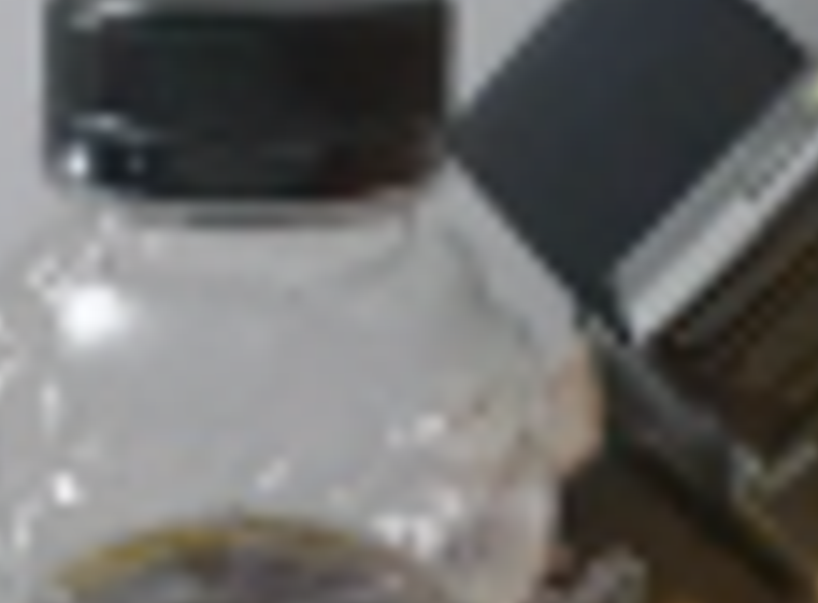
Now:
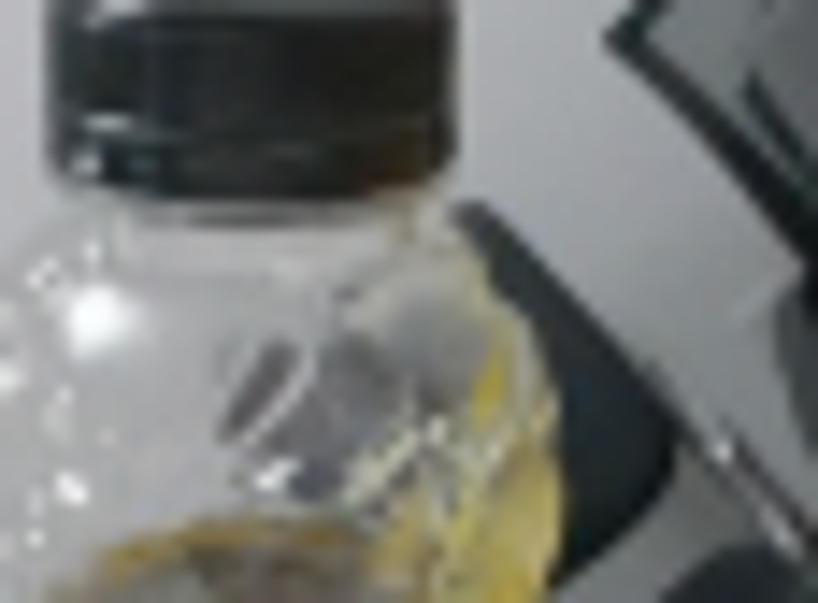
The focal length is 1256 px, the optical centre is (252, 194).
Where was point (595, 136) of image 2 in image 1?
out of view
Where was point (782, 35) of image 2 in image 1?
out of view
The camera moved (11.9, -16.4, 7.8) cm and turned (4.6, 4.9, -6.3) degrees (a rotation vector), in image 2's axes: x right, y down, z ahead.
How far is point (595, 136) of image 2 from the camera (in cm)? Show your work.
Match in image 1: out of view, so can't triangulate
Depth by eye ≈ 149.9 cm
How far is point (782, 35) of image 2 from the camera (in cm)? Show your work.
Match in image 1: out of view, so can't triangulate
Depth by eye ≈ 102.2 cm
